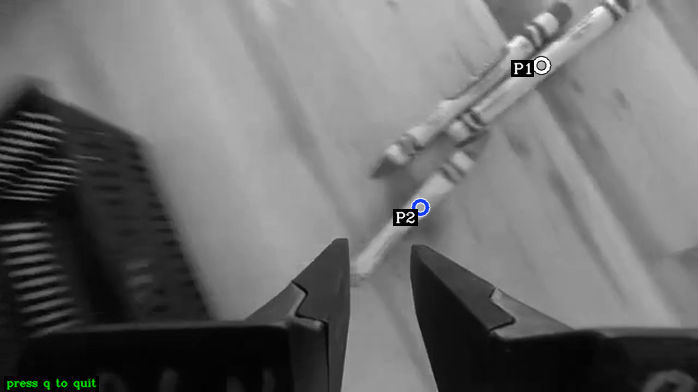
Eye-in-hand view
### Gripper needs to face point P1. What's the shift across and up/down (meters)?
I'd say 0.058 m to the right and 0.056 m up.

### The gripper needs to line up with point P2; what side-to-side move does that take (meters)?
Something like 0.015 m to the right.

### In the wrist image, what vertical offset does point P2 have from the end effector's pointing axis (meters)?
Go 0.002 m up.

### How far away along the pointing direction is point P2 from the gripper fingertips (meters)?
0.036 m forward.

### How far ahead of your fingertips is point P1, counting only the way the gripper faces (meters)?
Approx. 0.043 m.

